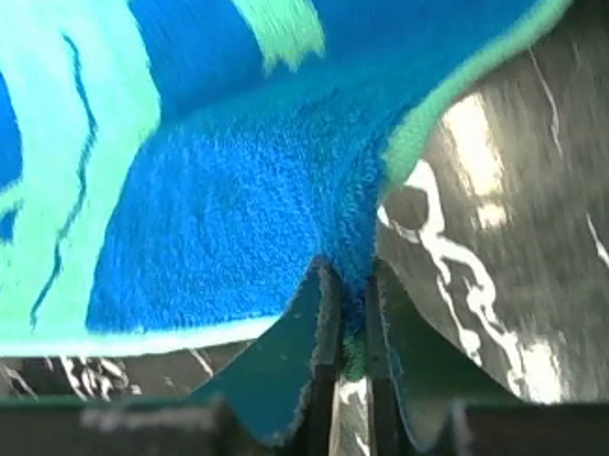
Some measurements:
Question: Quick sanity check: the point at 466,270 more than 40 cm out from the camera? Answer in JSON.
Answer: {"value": false}

